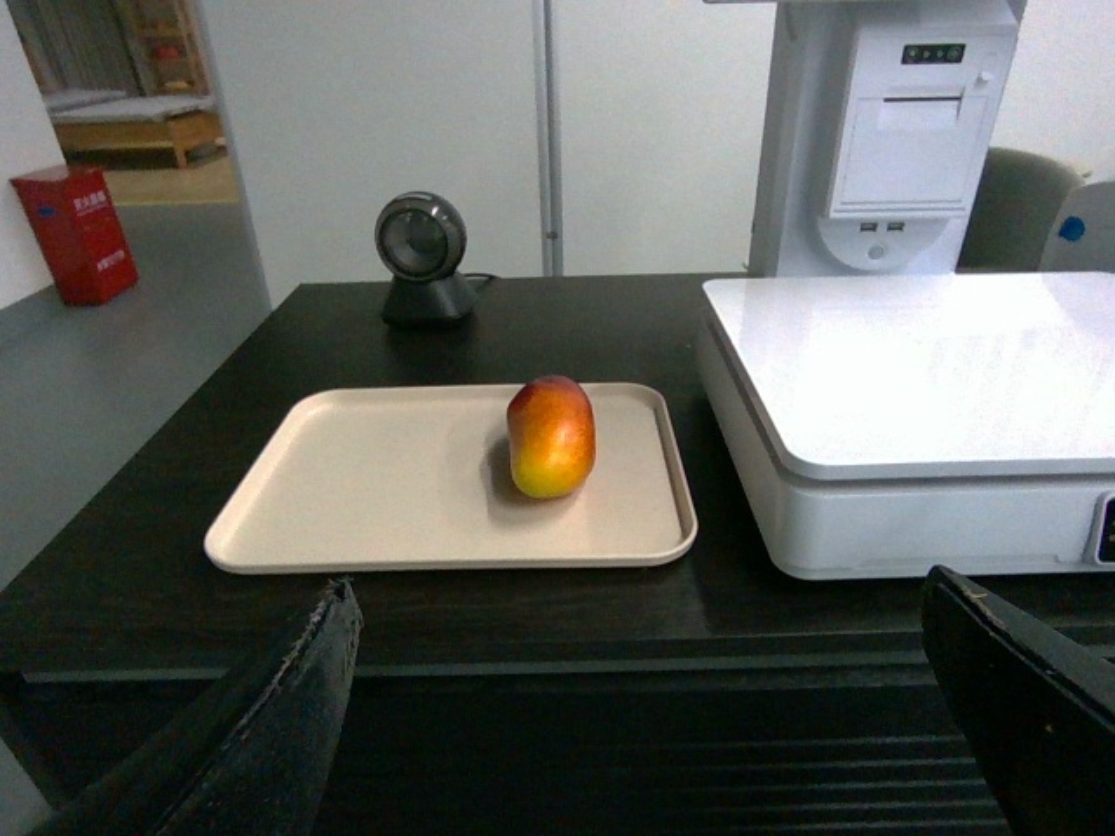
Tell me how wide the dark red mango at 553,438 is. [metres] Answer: 0.058 metres
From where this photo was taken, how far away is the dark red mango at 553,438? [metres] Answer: 0.448 metres
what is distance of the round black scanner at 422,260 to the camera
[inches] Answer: 28.4 inches
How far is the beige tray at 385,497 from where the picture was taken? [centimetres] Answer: 47.9 centimetres
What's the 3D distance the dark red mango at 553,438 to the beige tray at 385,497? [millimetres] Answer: 126 millimetres
